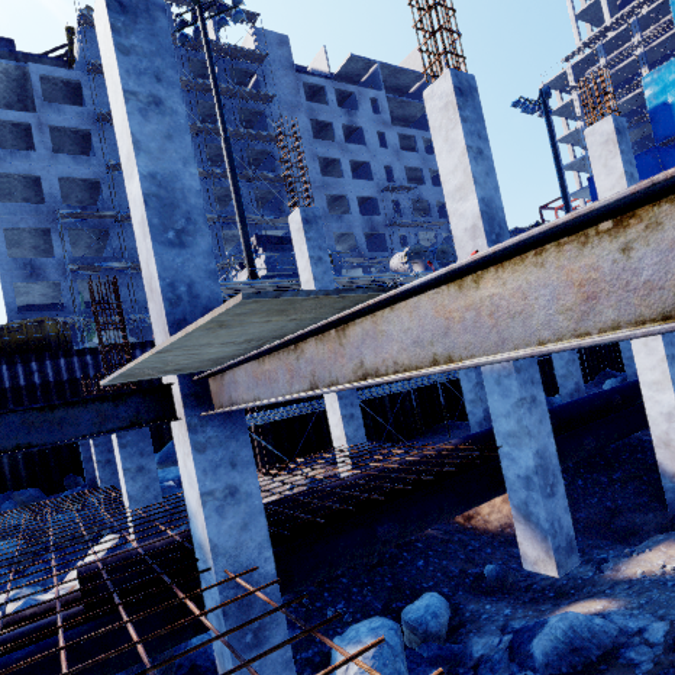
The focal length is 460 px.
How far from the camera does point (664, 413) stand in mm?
10026

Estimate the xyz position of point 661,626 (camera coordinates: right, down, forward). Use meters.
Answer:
(3.78, 3.39, 5.29)

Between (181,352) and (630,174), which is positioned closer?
(181,352)

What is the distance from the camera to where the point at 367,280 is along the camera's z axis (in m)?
17.3

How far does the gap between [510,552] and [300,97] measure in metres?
49.7

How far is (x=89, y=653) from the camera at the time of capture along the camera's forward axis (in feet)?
16.8

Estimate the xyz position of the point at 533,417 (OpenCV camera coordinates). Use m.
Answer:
(3.02, 1.27, 7.19)

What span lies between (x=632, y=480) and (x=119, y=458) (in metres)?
12.3

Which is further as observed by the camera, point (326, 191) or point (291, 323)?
point (326, 191)

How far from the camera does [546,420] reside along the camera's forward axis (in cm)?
735

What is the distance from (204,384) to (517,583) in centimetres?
733

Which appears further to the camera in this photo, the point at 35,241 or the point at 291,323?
the point at 35,241

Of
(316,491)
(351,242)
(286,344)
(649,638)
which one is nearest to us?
(286,344)

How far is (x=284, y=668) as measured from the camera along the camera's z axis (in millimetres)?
4355

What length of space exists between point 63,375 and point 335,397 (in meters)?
13.7

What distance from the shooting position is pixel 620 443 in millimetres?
13295

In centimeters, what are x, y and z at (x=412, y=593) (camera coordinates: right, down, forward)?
(133, 462, 806)

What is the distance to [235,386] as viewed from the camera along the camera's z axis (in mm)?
3981

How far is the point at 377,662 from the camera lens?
5.30 metres

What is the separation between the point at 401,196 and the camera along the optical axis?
180 ft

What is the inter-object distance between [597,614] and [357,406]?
21.3 ft

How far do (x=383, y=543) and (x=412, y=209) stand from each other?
5156 cm

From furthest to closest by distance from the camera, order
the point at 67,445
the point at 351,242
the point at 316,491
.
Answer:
the point at 351,242 > the point at 67,445 > the point at 316,491
